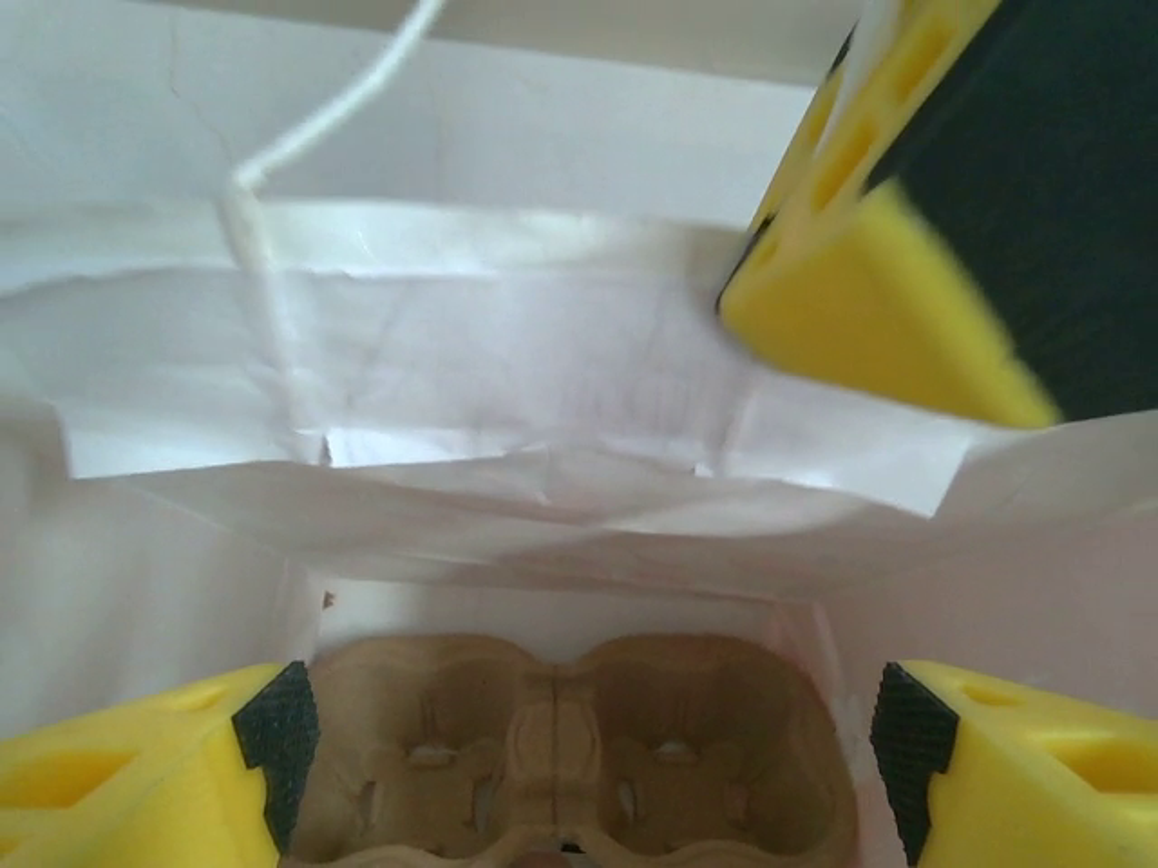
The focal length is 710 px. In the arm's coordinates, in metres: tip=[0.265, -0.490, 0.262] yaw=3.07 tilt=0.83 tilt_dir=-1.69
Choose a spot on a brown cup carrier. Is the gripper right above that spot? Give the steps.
Brown cup carrier: at (453, 769)
Going straight down, the gripper lands at: (567, 708)
Offset right in the picture: about -0.047 m
Offset up in the picture: about -0.023 m
Picture right, in the arm's axes = (cos(yaw), sin(yaw)) = (cos(3.07), sin(3.07)) = (-0.997, 0.072)
Picture up, in the arm's axes = (-sin(yaw), cos(yaw)) = (-0.072, -0.997)
Move = offset right * picture right + offset up * picture up = -0.047 * (-0.997, 0.072) + (-0.023) * (-0.072, -0.997) = (0.049, 0.020) m
Target = tip + move = (0.265, -0.490) + (0.049, 0.020) = (0.314, -0.470) m
Length of the move = sqrt(0.049^2 + 0.020^2) = 0.053 m
Lined up (within 0.02 m)? 0.053 >= 0.02, so no
